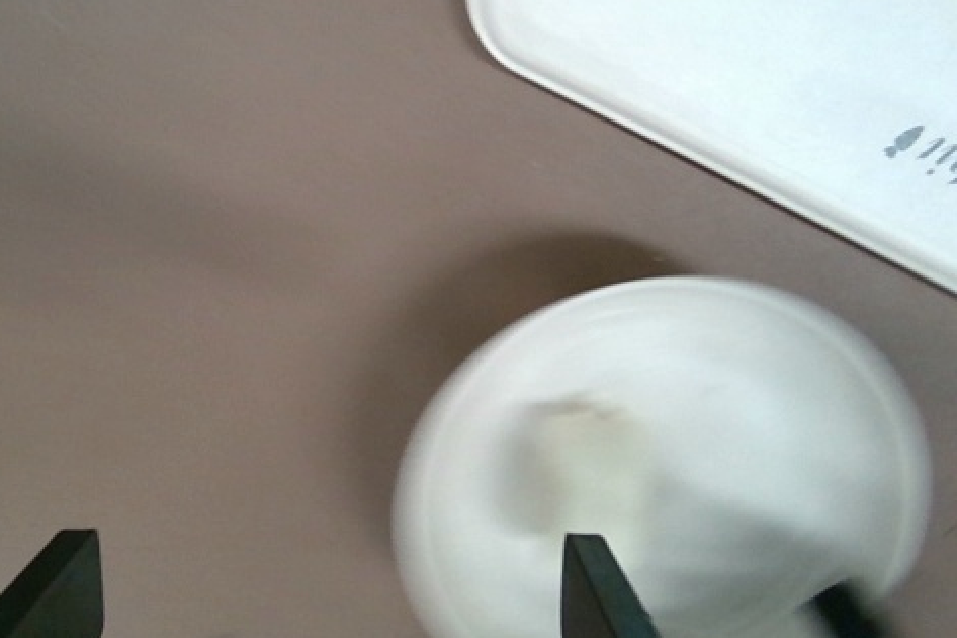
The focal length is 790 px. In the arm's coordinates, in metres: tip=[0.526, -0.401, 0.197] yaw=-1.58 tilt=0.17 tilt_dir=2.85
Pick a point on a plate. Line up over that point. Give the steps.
Plate: at (759, 416)
Going straight down, the gripper lands at: (378, 310)
Error right in the image ≈ 0.175 m
Error up in the image ≈ -0.051 m
Image right, in the arm's axes = (cos(yaw), sin(yaw)) = (cos(-1.58), sin(-1.58)) = (-0.009, -1.000)
Image up, in the arm's axes = (-sin(yaw), cos(yaw)) = (1.000, -0.009)
Move = error right · image right + error up · image up = 0.175 · (-0.009, -1.000) + (-0.051) · (1.000, -0.009) = (-0.053, -0.175) m
New position = tip + move = (0.526, -0.401) + (-0.053, -0.175) = (0.473, -0.576) m
Distance to move = √((-0.053)² + (-0.175)²) = 0.183 m
Lined up to begin with (within 0.02 m)? 0.183 ≥ 0.02, so no
